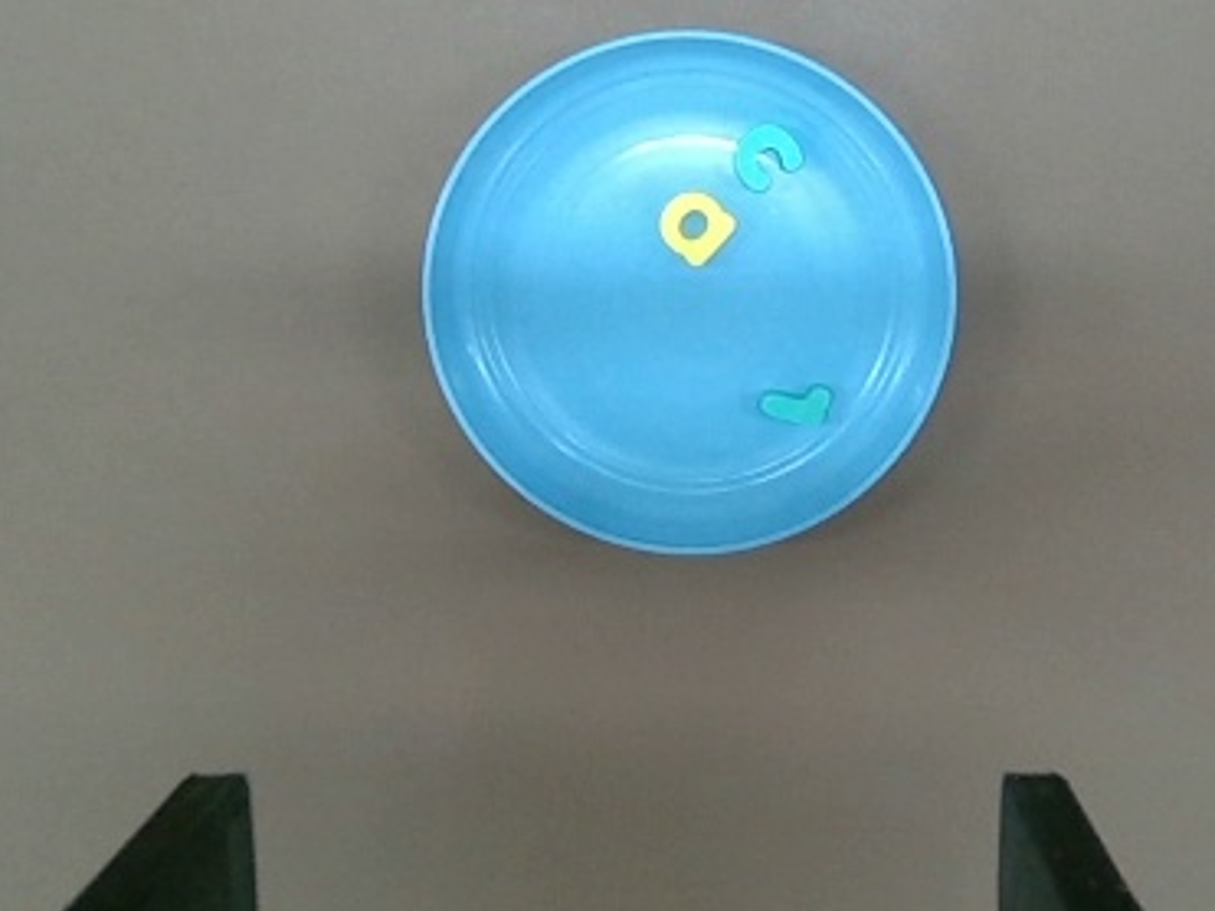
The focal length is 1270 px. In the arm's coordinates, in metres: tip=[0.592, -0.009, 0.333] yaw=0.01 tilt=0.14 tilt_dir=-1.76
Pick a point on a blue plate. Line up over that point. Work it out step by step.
Blue plate: pixel (689, 257)
Spot straight below the gripper: (707, 289)
Offset right in the image ≈ -0.007 m
Offset up in the image ≈ 0.013 m
Image right, in the arm's axes = (cos(yaw), sin(yaw)) = (cos(0.01), sin(0.01)) = (1.000, 0.010)
Image up, in the arm's axes = (-sin(yaw), cos(yaw)) = (-0.010, 1.000)
Move = offset right × image right + offset up × image up = -0.007 × (1.000, 0.010) + 0.013 × (-0.010, 1.000) = (-0.007, 0.013) m
New position = tip + move = (0.592, -0.009) + (-0.007, 0.013) = (0.585, 0.004) m
Length of the move = √((-0.007)² + 0.013²) = 0.015 m
Lined up before the move (within 0.02 m)? 0.015 < 0.02, so yes
